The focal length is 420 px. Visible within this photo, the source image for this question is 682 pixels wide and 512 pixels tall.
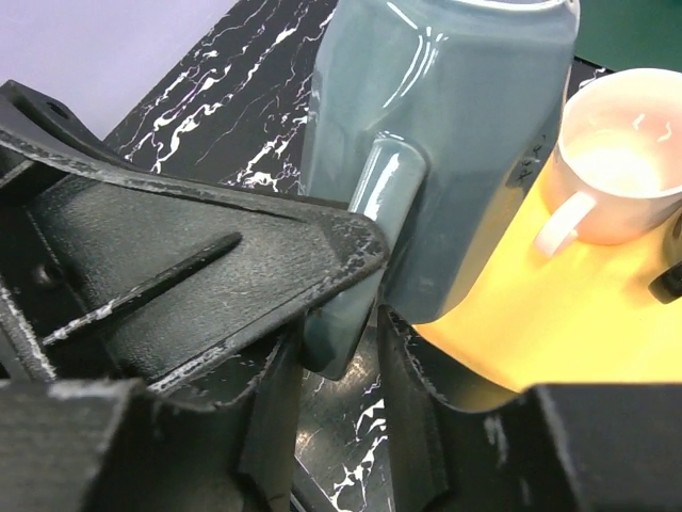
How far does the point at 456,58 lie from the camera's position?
0.09 metres

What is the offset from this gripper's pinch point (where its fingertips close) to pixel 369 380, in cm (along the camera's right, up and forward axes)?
(2.1, -7.5, 18.0)

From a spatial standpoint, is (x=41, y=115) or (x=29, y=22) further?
(x=29, y=22)

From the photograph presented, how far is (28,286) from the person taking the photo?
9.5 centimetres

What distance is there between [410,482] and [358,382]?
272 millimetres

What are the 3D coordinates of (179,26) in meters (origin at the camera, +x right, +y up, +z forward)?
(-0.218, 0.308, 0.542)

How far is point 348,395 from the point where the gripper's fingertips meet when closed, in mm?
201

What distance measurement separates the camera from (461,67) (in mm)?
91

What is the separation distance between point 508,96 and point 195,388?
91 mm

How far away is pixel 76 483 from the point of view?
0.03 metres

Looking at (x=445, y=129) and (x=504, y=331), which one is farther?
(x=504, y=331)

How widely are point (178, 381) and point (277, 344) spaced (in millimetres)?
24

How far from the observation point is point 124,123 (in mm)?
535

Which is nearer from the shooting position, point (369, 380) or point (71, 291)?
point (71, 291)

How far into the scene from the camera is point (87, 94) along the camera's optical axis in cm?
51.8

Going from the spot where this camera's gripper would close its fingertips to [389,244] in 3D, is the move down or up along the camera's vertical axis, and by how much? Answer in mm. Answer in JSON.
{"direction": "up", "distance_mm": 23}

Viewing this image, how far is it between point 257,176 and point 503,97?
0.37 meters

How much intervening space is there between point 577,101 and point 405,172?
21.8 centimetres

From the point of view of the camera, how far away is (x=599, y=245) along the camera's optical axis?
308mm

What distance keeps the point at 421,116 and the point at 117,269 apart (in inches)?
3.28

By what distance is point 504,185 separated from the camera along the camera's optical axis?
0.11 meters

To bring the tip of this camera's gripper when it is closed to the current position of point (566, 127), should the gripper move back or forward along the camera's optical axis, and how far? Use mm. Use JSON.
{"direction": "forward", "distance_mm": 110}

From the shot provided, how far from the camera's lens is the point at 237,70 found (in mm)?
502

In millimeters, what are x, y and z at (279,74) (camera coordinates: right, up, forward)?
(-75, 214, 477)

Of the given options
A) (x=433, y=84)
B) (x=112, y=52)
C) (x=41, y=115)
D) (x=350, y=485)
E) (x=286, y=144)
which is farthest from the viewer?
(x=112, y=52)

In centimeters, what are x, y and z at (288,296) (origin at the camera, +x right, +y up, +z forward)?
(-1.4, -0.8, 10.0)

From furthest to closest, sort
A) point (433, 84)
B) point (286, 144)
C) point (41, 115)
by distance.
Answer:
point (286, 144) > point (41, 115) > point (433, 84)
